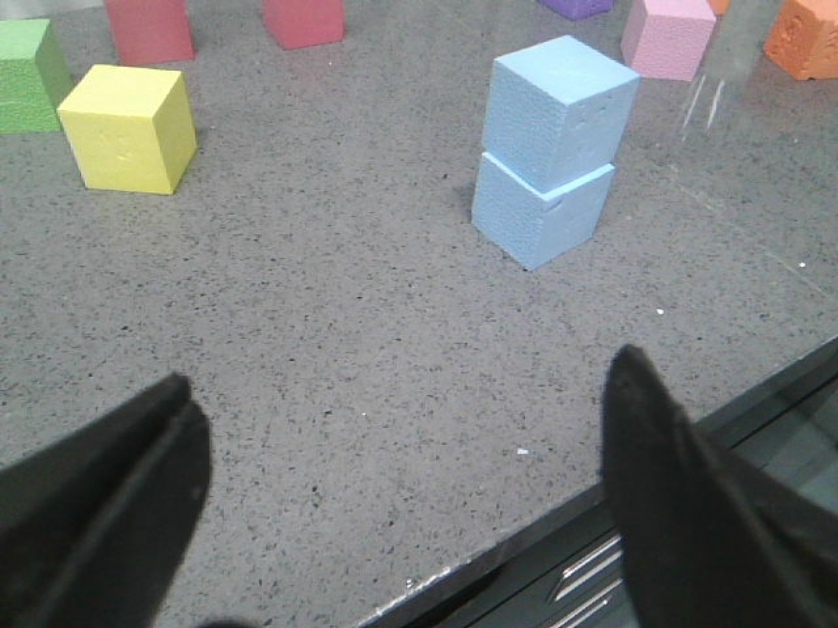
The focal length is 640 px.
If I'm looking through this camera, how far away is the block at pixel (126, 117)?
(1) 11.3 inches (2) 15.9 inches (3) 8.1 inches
(2)
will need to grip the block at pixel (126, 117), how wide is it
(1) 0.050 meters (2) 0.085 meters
(2)
